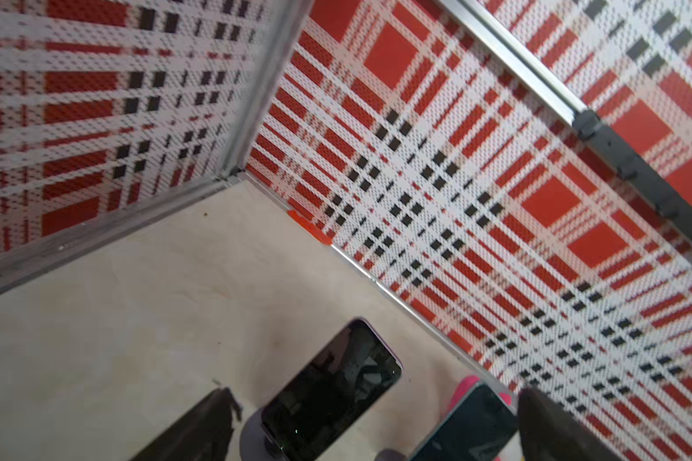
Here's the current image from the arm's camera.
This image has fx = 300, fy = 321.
To reach the plain phone at (456, 452) from the image centre, should the gripper move towards or away from the image's right edge?
towards
Measuring x from the photo's centre, increasing to the right, is the plain phone at (456, 452)'s horizontal error positive or negative?
positive
